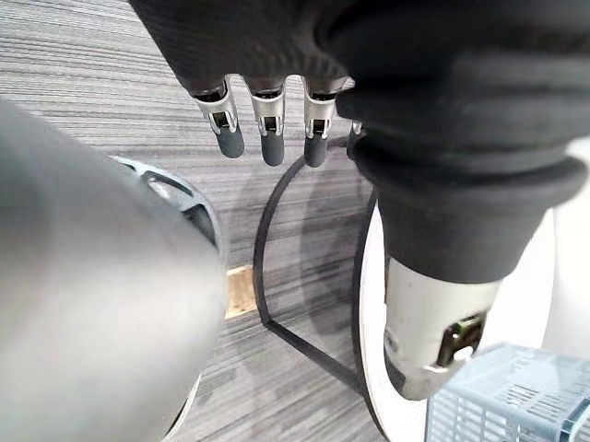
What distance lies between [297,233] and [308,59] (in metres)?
0.630

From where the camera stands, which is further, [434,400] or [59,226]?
[434,400]

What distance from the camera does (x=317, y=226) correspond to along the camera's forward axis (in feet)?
2.419

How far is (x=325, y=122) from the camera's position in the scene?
0.160m

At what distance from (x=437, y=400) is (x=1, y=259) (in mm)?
519

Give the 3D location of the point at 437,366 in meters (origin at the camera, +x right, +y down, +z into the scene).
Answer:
(0.039, 0.040, 0.081)

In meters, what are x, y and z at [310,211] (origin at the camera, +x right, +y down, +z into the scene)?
(0.019, -0.047, 0.721)

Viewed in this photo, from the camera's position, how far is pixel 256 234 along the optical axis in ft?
2.102

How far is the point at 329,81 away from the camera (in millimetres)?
119

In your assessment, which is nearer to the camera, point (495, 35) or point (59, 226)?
point (495, 35)

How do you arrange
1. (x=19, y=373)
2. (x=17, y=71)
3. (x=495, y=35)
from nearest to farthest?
(x=495, y=35) → (x=19, y=373) → (x=17, y=71)

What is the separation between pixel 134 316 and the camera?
10.8 centimetres

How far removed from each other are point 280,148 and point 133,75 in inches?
18.72

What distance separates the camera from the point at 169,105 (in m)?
0.526

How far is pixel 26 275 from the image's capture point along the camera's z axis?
0.080 m

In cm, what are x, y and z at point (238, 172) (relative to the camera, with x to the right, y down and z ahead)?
(-14.0, -12.3, 60.6)

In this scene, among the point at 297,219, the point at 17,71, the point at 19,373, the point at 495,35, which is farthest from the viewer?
the point at 297,219

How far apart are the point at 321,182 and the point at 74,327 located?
672 millimetres

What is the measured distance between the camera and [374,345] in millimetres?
379

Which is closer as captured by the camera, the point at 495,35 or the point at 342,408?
the point at 495,35

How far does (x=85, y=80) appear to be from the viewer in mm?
463

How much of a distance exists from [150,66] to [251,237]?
1.225 ft
